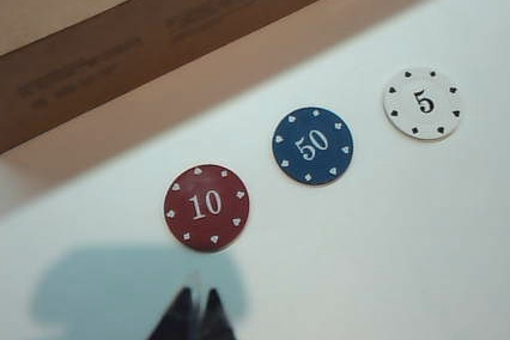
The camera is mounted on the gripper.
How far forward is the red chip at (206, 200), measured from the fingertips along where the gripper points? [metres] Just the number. 0.129
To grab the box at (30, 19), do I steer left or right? left
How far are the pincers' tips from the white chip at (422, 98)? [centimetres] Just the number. 20.2
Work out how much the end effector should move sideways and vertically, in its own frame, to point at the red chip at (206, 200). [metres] left: 0.012, down: 0.084
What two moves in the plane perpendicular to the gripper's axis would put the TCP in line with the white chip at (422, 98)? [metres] right: 0.093, down: 0.054
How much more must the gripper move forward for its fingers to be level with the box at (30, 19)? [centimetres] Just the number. 13.2
